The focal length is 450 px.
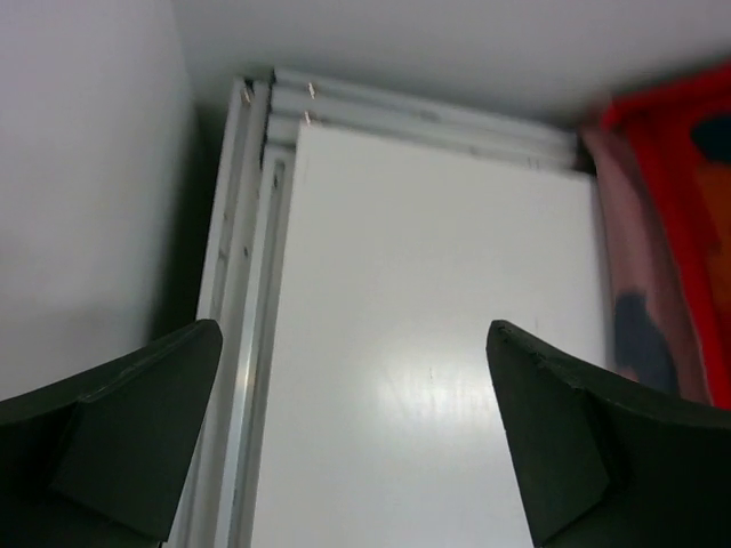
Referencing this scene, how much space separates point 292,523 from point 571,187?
38.5 cm

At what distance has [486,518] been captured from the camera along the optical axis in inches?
14.10

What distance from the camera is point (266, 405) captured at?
337mm

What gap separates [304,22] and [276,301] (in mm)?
225

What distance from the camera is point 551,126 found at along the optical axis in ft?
1.571

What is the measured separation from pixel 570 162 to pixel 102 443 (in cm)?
47.0

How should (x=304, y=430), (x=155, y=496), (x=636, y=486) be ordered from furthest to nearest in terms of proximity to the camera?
(x=304, y=430)
(x=155, y=496)
(x=636, y=486)

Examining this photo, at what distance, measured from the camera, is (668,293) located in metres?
0.390

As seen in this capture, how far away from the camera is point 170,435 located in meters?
0.115

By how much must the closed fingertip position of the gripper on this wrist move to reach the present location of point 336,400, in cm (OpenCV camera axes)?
(-1.9, 7.7, 19.9)

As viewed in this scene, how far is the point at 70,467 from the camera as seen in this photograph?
0.076 meters

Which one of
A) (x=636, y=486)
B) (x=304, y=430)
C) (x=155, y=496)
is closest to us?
(x=636, y=486)

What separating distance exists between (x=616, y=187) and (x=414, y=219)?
0.676 feet

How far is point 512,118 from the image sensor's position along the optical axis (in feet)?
1.493

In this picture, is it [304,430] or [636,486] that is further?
[304,430]

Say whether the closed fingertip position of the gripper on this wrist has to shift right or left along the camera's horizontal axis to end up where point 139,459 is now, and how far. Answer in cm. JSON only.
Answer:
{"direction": "left", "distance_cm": 4.6}

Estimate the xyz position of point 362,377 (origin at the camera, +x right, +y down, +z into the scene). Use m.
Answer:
(-0.005, 0.077, 0.356)

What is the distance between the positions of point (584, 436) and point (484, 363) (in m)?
0.305

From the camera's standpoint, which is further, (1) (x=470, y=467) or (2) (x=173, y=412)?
(1) (x=470, y=467)

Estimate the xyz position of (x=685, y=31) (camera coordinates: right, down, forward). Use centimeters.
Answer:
(24.3, -19.1, 33.9)

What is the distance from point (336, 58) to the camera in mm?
396

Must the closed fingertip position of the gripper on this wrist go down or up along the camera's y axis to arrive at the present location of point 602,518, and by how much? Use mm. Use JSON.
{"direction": "down", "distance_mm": 26}

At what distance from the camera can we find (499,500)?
1.192 ft

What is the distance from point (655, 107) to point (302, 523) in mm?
478

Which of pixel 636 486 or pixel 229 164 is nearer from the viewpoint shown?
pixel 636 486

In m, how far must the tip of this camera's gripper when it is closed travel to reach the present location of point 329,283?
0.215

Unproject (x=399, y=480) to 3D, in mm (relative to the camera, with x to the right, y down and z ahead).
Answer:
(24, 157, 349)
